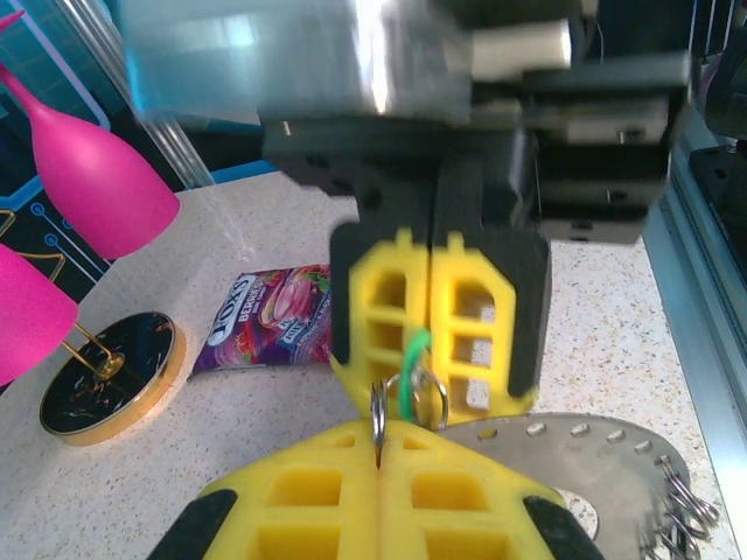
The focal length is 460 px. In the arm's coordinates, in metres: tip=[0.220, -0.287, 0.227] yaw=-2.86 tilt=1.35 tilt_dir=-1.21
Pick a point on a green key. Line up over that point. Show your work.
Green key: pixel (410, 376)
Spot straight below the gripper: below the image
Offset right in the image ≈ 0.006 m
Offset up in the image ≈ 0.020 m
Image right, in the arm's axes = (cos(yaw), sin(yaw)) = (cos(-2.86), sin(-2.86)) = (-0.961, -0.278)
Image up, in the arm's axes = (-sin(yaw), cos(yaw)) = (0.278, -0.961)
Move = offset right × image right + offset up × image up = 0.006 × (-0.961, -0.278) + 0.020 × (0.278, -0.961) = (0.000, -0.021) m
Goal = tip + move = (0.220, -0.287) + (0.000, -0.021) = (0.220, -0.308) m
Distance to move = √(0.000² + (-0.021)²) = 0.021 m
Lined up before the move (within 0.02 m)? 0.021 ≥ 0.02, so no
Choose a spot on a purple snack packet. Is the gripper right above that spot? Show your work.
Purple snack packet: pixel (263, 317)
Spot straight below the gripper: below the image
Offset right in the image ≈ -0.178 m
Offset up in the image ≈ 0.253 m
Image right, in the arm's axes = (cos(yaw), sin(yaw)) = (cos(-2.86), sin(-2.86)) = (-0.961, -0.278)
Image up, in the arm's axes = (-sin(yaw), cos(yaw)) = (0.278, -0.961)
Move = offset right × image right + offset up × image up = -0.178 × (-0.961, -0.278) + 0.253 × (0.278, -0.961) = (0.241, -0.194) m
Goal = tip + move = (0.220, -0.287) + (0.241, -0.194) = (0.461, -0.481) m
Distance to move = √(0.241² + (-0.194)²) = 0.309 m
Lined up (within 0.02 m)? 0.309 ≥ 0.02, so no
